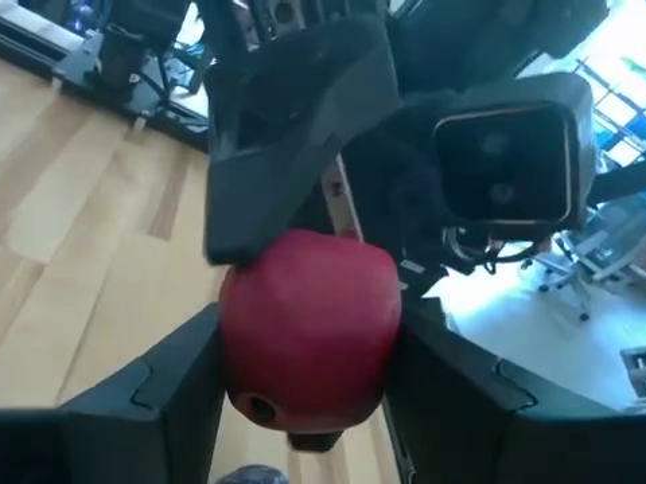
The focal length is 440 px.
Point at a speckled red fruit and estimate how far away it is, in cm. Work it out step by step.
Location: (311, 303)
Opposite edges: (310, 231), (310, 432)
Apparent size = 432 - 231 = 201 px
Real size ≈ 4.2 cm
Depth = focal length × real size / apparent size = 440 × 4.2 / 201 = 9.2 cm
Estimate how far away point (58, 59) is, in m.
0.562
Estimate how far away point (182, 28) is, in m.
0.513
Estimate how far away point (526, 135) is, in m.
0.144
